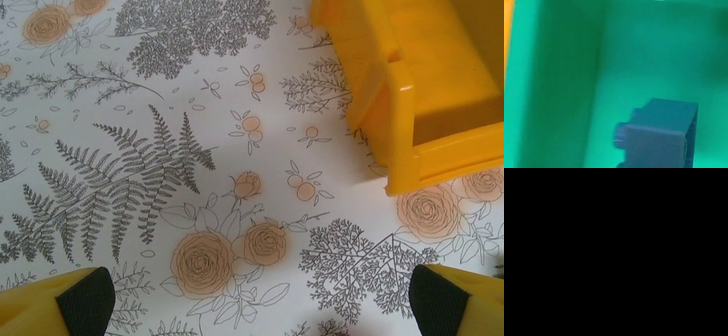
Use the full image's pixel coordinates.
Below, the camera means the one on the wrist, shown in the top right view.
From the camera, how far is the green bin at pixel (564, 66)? 133 mm
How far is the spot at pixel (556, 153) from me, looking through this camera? 137 mm
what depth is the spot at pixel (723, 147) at 160 mm
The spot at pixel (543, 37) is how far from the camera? 114 mm
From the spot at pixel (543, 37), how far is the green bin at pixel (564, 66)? 22 mm
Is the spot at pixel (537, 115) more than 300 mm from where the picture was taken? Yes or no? no
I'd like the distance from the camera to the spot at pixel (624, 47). 176 mm
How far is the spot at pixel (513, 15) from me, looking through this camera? 108 mm
